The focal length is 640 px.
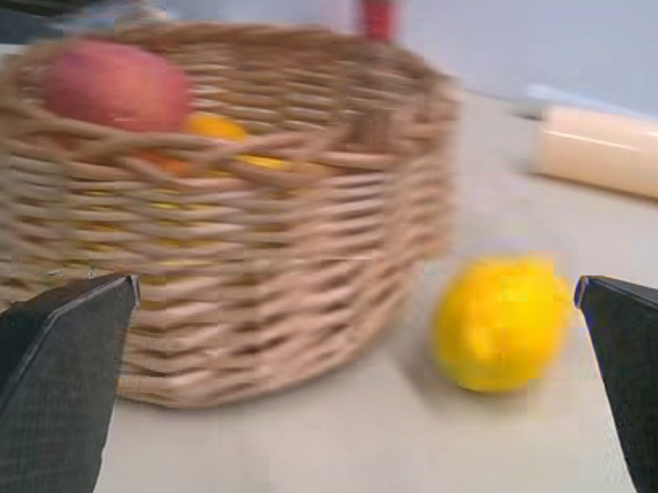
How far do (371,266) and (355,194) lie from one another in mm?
31

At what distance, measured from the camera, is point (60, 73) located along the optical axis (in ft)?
0.890

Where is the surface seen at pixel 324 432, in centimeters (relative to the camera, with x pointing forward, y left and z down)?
(22.6, 0.1, 6.6)

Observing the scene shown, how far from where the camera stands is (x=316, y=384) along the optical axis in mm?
248

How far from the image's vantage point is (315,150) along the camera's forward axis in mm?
197

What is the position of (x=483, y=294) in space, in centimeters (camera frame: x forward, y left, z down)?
(24.6, -5.9, 1.8)

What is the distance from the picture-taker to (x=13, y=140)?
203 millimetres

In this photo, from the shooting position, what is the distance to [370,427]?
0.758ft

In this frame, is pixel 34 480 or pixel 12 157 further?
pixel 12 157

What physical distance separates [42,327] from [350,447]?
0.168m

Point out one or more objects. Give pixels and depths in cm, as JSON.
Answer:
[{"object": "lemon", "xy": [502, 324], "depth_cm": 23.9}]

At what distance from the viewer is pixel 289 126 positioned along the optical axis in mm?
380

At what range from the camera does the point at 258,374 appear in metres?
0.220

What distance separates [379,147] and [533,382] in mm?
118

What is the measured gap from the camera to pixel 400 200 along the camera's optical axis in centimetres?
22.2

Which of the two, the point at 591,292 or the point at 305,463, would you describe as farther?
the point at 305,463

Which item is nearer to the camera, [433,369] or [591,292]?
[591,292]

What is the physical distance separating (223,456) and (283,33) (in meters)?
0.237
